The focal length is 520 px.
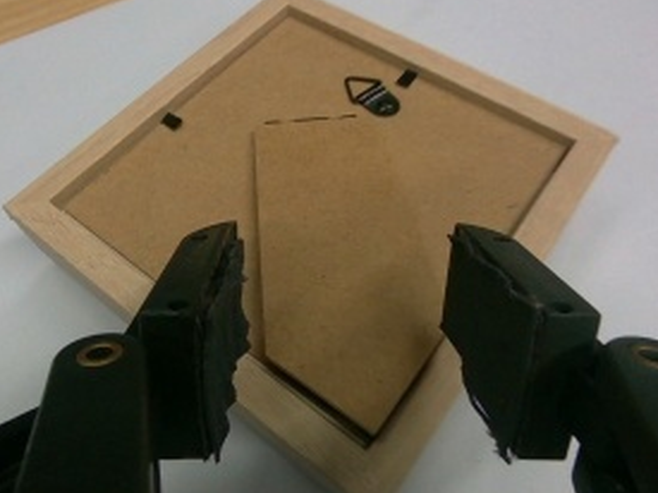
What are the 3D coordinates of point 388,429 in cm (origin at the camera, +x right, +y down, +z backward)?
(1.1, 3.5, -10.0)

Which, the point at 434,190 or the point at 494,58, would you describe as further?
the point at 494,58

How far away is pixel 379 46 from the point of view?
0.562ft

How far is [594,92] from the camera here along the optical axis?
0.200 metres

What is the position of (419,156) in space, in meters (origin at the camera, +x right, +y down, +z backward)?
(0.025, -0.025, -0.149)

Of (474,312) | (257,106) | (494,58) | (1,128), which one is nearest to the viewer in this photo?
(474,312)

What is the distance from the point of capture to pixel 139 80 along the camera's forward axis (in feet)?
0.654

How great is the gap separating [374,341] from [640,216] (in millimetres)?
113

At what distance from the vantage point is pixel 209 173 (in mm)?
145

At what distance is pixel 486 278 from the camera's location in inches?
3.36

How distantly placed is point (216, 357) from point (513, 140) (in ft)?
0.383

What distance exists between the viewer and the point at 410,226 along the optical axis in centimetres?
13.2

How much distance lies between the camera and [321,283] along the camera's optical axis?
0.389 ft

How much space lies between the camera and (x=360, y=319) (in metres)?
0.113

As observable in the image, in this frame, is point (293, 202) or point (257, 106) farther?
point (257, 106)

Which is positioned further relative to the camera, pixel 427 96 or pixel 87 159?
pixel 427 96

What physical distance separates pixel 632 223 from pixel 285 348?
12.6 centimetres

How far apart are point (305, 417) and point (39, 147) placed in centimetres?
14.7

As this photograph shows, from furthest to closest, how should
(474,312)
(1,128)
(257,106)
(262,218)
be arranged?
(1,128), (257,106), (262,218), (474,312)

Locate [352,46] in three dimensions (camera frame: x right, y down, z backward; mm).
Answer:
(8, -68, -177)

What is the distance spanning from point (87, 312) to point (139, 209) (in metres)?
0.040

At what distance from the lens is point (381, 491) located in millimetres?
94
